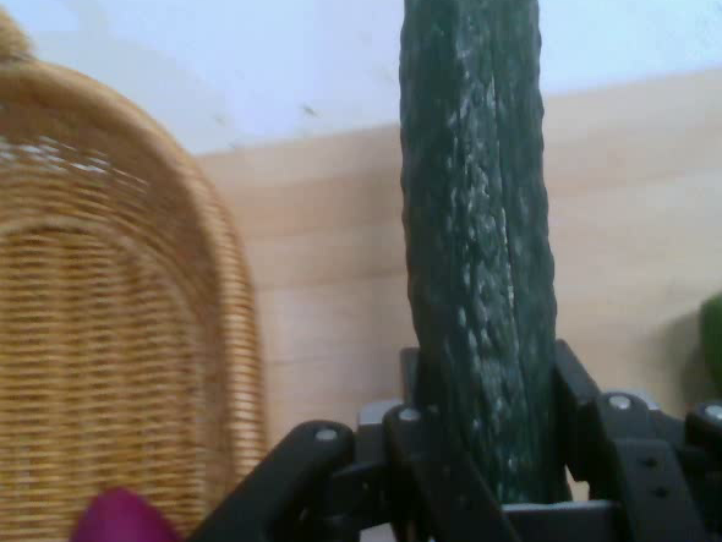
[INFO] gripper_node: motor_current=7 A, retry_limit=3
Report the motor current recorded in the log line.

The recorded motor current is 7 A.

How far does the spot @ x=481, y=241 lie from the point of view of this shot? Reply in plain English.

Maybe 16.0 cm.

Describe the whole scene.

A black gripper holds a long, dark green, bumpy-skinned vegetable above a light wooden surface. A woven wicker basket sits on the left with something magenta at its lower edge, and part of a green object shows at the right edge. The area at the top of the view is pale and bright.

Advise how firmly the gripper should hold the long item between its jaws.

Gently but securely, without crushing it.

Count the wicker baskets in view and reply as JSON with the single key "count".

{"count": 1}

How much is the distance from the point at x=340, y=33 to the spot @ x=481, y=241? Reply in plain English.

~24.0 cm

